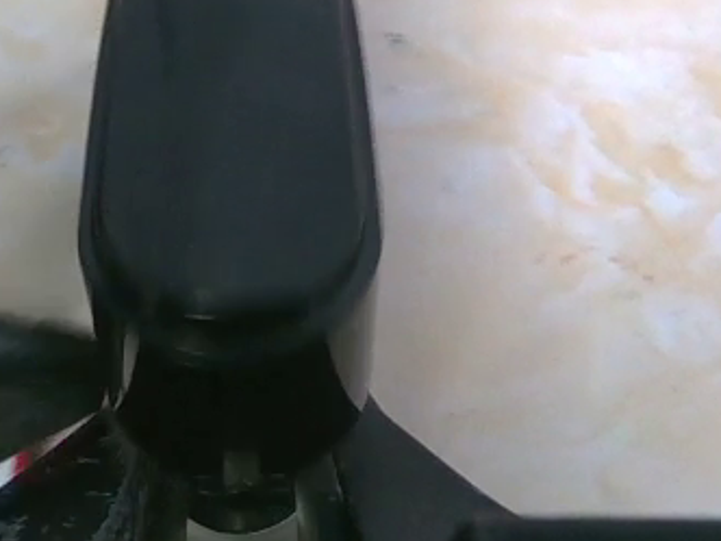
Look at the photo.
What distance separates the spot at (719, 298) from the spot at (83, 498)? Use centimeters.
12.5
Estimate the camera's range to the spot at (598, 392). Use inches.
6.5
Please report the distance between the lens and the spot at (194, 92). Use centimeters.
9.0
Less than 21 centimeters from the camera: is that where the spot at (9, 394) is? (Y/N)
Y
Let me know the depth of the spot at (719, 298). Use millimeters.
169
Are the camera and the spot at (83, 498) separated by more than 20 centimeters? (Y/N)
N
